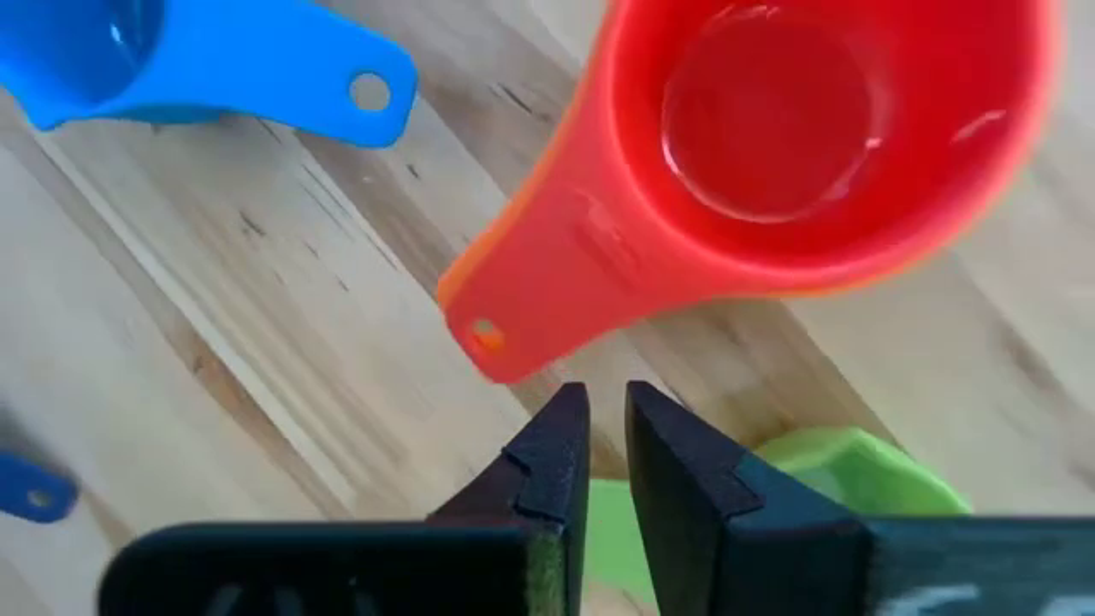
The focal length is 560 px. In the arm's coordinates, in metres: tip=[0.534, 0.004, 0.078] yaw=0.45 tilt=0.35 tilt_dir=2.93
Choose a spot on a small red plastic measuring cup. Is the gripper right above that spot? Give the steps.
Small red plastic measuring cup: pixel (796, 134)
Where the gripper would land: (653, 335)
Error right in the picture ≈ 0.038 m
Error up in the picture ≈ 0.060 m
Picture right, in the arm's axes = (cos(yaw), sin(yaw)) = (cos(0.45), sin(0.45)) = (0.900, 0.435)
Picture up, in the arm's axes = (-sin(yaw), cos(yaw)) = (-0.435, 0.900)
Move = error right * picture right + error up * picture up = 0.038 * (0.900, 0.435) + 0.060 * (-0.435, 0.900) = (0.008, 0.071) m
New position = tip + move = (0.534, 0.004) + (0.008, 0.071) = (0.542, 0.075) m
Distance to move = sqrt(0.008^2 + 0.071^2) = 0.071 m
Lined up (within 0.02 m)? 0.071 >= 0.02, so no
